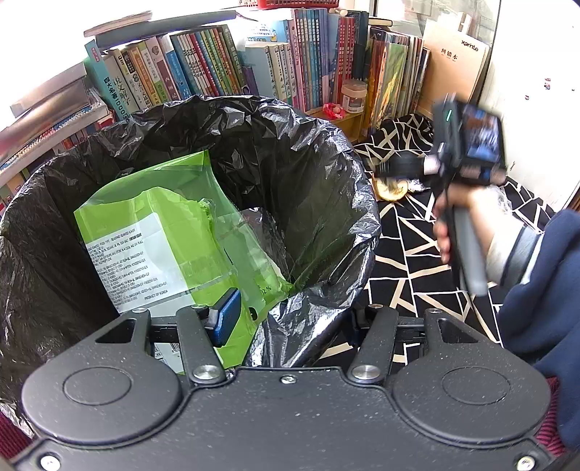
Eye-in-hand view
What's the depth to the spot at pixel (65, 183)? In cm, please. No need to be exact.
Roughly 18 cm.
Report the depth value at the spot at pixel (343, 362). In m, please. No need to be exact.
Looks like 0.28 m.
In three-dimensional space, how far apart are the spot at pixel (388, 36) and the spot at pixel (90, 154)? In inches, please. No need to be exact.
That's roughly 22 in.
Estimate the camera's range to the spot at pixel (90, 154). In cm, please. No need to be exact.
About 20 cm from the camera.
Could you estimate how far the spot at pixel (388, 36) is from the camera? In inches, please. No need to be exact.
Estimated at 17 in.
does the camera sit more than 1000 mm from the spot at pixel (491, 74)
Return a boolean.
False
